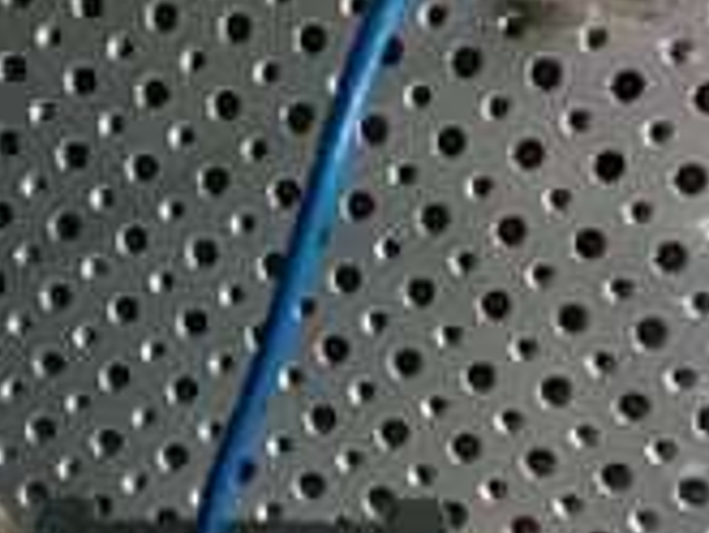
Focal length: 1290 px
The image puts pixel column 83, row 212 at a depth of 35.6 centimeters.
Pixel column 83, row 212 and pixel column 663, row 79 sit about 15.5 centimeters from each other.
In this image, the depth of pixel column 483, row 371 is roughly 35.8 centimeters.
